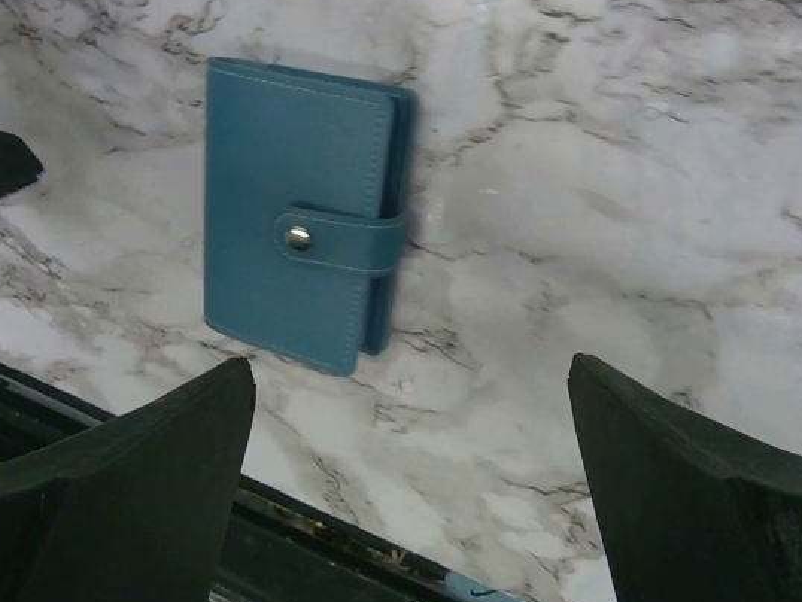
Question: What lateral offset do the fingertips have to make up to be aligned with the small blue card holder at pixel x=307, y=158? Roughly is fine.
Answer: left by 4 centimeters

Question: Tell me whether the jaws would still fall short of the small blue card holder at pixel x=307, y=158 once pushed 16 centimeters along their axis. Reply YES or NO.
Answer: NO

